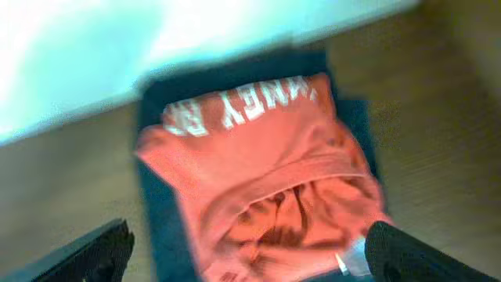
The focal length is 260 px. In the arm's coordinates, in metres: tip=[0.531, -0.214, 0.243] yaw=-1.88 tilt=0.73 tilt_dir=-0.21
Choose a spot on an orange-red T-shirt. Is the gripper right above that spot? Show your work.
Orange-red T-shirt: at (266, 157)
Going straight down, the gripper lands at: (264, 224)
Gap right in the image ≈ 0.004 m
Gap up in the image ≈ 0.065 m
Image right, in the arm's axes = (cos(yaw), sin(yaw)) = (cos(-1.88), sin(-1.88)) = (-0.304, -0.953)
Image up, in the arm's axes = (-sin(yaw), cos(yaw)) = (0.953, -0.304)
Move = gap right · image right + gap up · image up = 0.004 · (-0.304, -0.953) + 0.065 · (0.953, -0.304) = (0.061, -0.024) m
New position = tip + move = (0.531, -0.214) + (0.061, -0.024) = (0.592, -0.238) m
Length of the move = √(0.061² + (-0.024)²) = 0.066 m
Lined up (within 0.02 m)? 0.066 ≥ 0.02, so no
